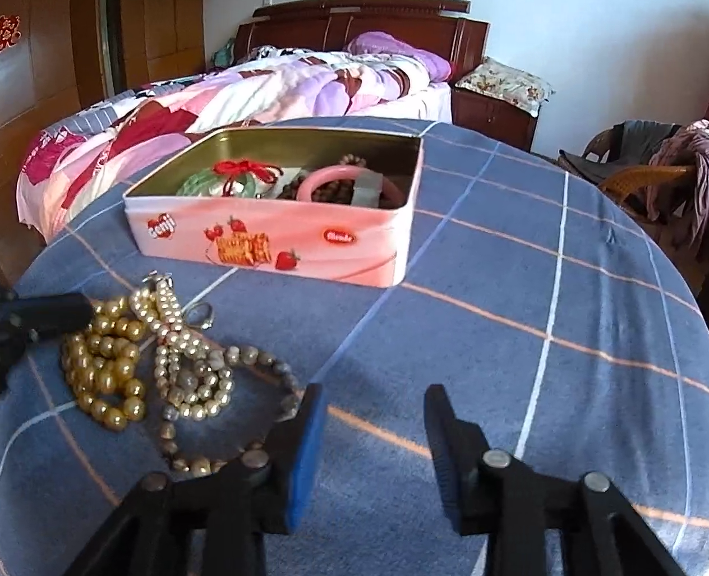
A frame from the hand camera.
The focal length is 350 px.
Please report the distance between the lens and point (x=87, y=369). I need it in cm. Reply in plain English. Point (x=87, y=369) sits 12.3 cm from the camera.
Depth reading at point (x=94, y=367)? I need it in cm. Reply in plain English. The range from the camera to point (x=94, y=367) is 12.6 cm.
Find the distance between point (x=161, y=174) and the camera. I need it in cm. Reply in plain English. The camera is separated from point (x=161, y=174) by 22.8 cm.
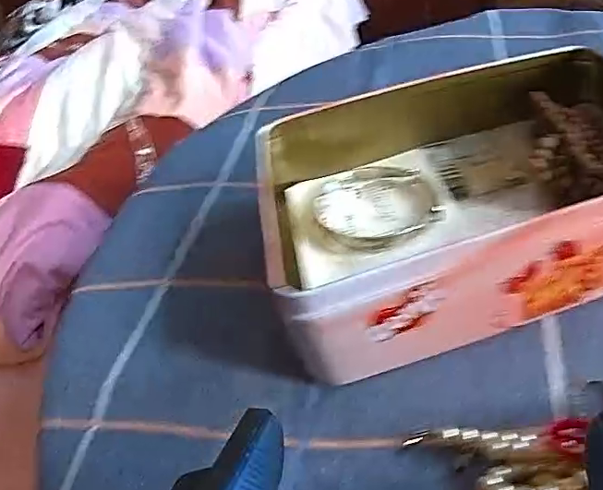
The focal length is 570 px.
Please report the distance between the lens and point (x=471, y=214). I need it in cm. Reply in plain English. Point (x=471, y=214) sits 26.3 cm from the camera.
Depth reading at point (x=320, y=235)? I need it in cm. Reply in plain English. The range from the camera to point (x=320, y=235) is 28.0 cm.
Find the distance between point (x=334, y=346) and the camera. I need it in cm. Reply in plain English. The camera is separated from point (x=334, y=346) by 19.7 cm.
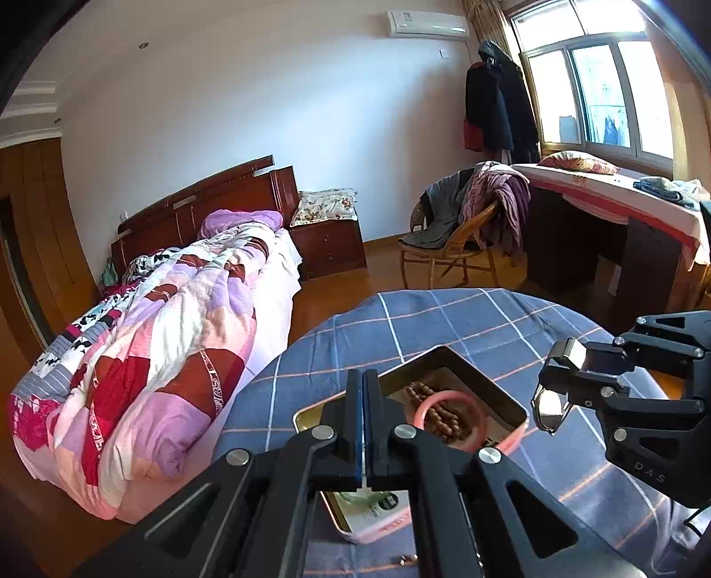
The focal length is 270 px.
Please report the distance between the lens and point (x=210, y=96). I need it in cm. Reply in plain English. Point (x=210, y=96) sits 159.1 cm from the camera.
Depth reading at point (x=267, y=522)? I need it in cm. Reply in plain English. The range from the camera to point (x=267, y=522) is 4.2 cm.
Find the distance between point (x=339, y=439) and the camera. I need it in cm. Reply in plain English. The camera is separated from point (x=339, y=439) by 7.7 cm.
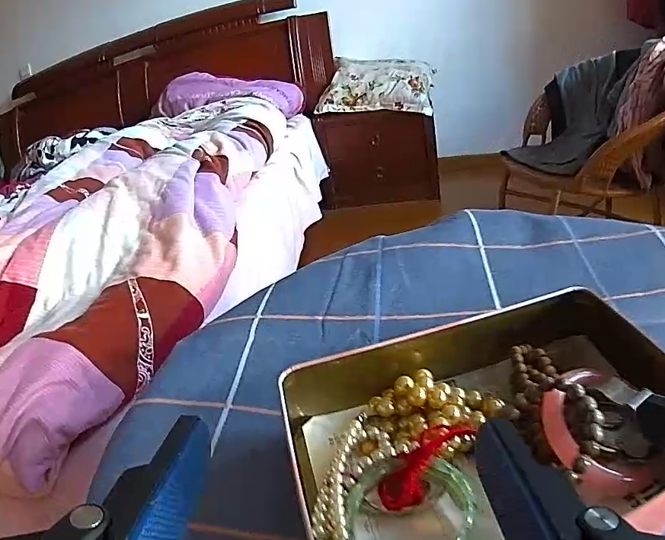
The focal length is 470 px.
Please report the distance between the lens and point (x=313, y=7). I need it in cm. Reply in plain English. Point (x=313, y=7) sits 205.3 cm from the camera.
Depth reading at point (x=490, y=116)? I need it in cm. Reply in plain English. The range from the camera to point (x=490, y=116) is 224.8 cm.
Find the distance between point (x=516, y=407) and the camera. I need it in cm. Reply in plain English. The camera is separated from point (x=516, y=407) by 21.9 cm.
